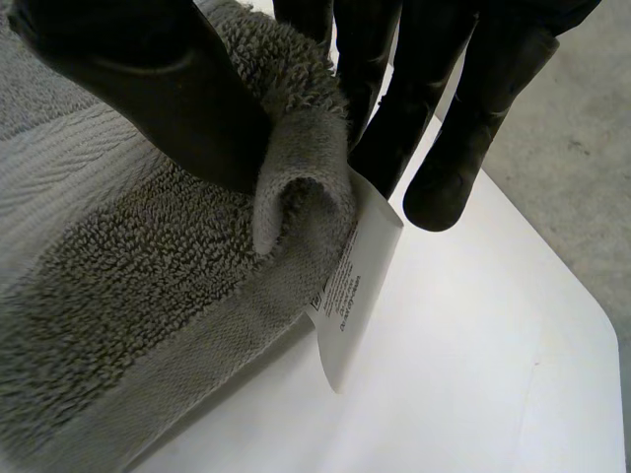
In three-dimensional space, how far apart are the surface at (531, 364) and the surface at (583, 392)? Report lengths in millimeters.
86mm
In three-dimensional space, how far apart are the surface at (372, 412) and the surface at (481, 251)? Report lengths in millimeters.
254mm
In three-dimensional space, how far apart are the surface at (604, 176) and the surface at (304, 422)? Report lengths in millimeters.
509mm
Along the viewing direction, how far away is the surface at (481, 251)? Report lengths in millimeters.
409mm
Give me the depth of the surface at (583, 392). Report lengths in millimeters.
376mm
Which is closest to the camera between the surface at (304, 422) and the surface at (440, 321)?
The surface at (304, 422)
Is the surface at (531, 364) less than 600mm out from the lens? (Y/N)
Y
